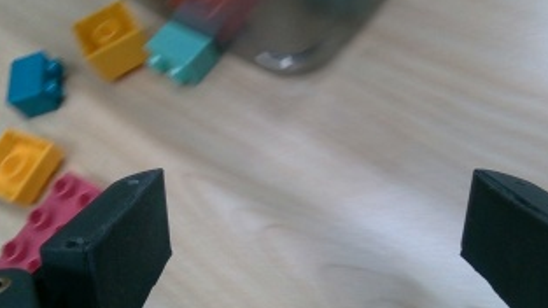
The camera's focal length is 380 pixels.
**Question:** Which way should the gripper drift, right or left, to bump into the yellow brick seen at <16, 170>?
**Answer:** Left

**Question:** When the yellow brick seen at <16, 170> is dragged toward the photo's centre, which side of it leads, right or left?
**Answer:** Right

